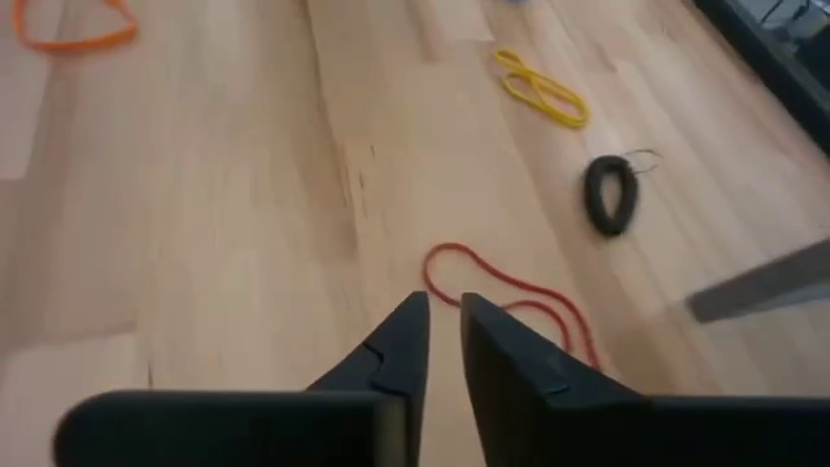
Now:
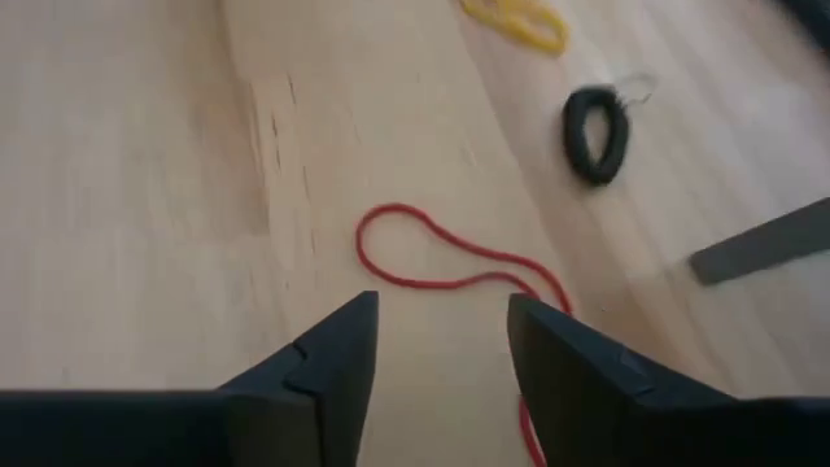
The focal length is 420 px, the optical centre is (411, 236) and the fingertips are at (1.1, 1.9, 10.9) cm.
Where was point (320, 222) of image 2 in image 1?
[396, 253]
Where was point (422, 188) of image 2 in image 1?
[472, 230]
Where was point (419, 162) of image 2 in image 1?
[470, 211]
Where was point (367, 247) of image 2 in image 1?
[431, 274]
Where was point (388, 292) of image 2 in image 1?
[446, 310]
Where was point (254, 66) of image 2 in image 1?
[346, 132]
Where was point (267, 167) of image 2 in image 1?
[356, 213]
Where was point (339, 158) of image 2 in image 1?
[409, 206]
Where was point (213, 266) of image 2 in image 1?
[318, 284]
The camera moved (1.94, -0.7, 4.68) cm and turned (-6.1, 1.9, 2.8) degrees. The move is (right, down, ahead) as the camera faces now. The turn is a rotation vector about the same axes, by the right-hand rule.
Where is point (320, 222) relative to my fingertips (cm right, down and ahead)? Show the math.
Same point in image 1: (396, 253)
Lens distortion: small
Without the rotation = (396, 253) rotated by (6.1, -1.9, -2.8) degrees = (382, 209)
Shift in x = 382 - 320 = 62 px
Pixels from centre = 382 - 411 = -29 px
Depth = (focal length · move right - pixels from centre · move ahead) / shift = (420 · 1.94 - (-29) · 4.68) / 62 = (814.8 - (-135.72)) / 62 = 950.52 / 62 = 15.3 cm
Right of the camera = (x - centre x) · depth / focal length = (320 - 411) · 15.3 / 420 = -3.3 cm
Down from the camera = (y - centre y) · depth / focal length = (222 - 236) · 15.3 / 420 = -0.5 cm
From the fingertips = (right, down, depth) - fingertips = (-3.3, -0.5, 15.3) - (1.1, 1.9, 10.9) = (-4.4, -2.4, 4.4) cm
Would the fingertips close on that exact spot? no
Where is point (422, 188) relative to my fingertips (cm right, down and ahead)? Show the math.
Same point in image 1: (472, 230)
Lens distortion: small
Without the rotation = (472, 230) rotated by (6.1, -1.9, -2.8) degrees = (457, 183)
Shift in x = 457 - 422 = 35 px
Pixels from centre = 457 - 411 = 46 px
Depth = (focal length · move right - pixels from centre · move ahead) / shift = (420 · 1.94 - 46 · 4.68) / 35 = (814.8 - 215.28) / 35 = 599.52 / 35 = 17.1 cm
Right of the camera = (x - centre x) · depth / focal length = (422 - 411) · 17.1 / 420 = 0.4 cm
Down from the camera = (y - centre y) · depth / focal length = (188 - 236) · 17.1 / 420 = -2.0 cm
From the fingertips = (right, down, depth) - fingertips = (0.4, -2.0, 17.1) - (1.1, 1.9, 10.9) = (-0.7, -3.9, 6.2) cm
Would the fingertips close on that exact spot? no
